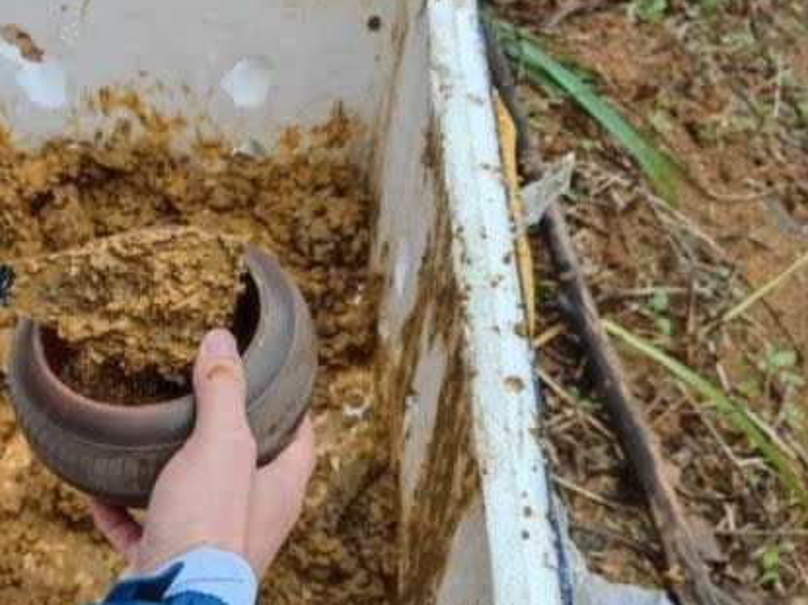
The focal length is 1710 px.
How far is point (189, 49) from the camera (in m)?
1.208
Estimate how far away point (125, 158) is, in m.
1.264
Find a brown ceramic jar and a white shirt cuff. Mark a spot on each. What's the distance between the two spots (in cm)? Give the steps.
Brown ceramic jar: at (166, 425), depth ~ 90.1 cm
White shirt cuff: at (217, 578), depth ~ 83.7 cm
Gap across the image ~ 7.3 cm
Depth gap = 90.1 - 83.7 = 6.4 cm
Total distance = sqrt(gap across the image**2 + depth gap**2) = sqrt(7.3**2 + 6.4**2) = 9.7 cm
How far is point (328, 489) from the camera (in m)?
1.145
